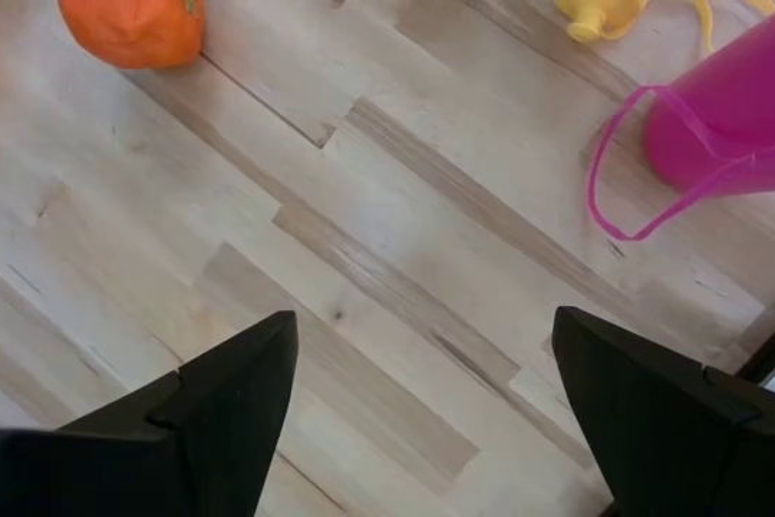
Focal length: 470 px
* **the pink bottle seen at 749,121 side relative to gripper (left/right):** Right
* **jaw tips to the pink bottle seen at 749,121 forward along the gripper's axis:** 8 cm
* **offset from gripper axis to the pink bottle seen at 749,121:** Right 12 cm and up 4 cm
